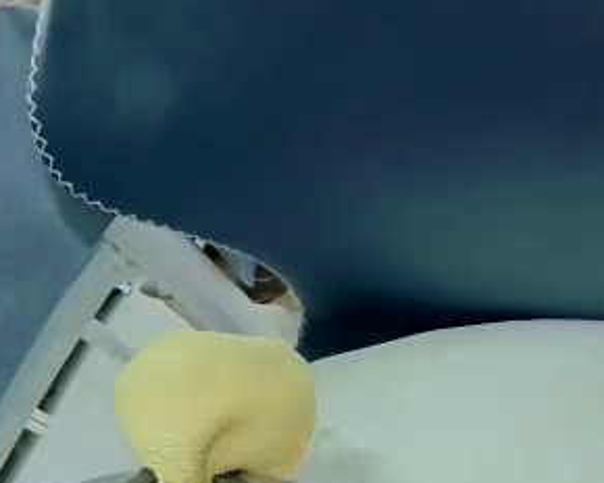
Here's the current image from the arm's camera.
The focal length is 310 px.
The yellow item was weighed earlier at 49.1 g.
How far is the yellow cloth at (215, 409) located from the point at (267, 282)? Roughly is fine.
0.29 m or so.

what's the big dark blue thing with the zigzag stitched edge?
a piece of fabric

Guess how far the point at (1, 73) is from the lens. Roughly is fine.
About 0.15 m from the camera.

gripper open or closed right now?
closed on the yellow item

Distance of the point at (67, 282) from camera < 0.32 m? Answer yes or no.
Yes

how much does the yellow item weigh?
It weighs 49.1 g.

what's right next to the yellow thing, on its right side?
a pale, rounded white surface

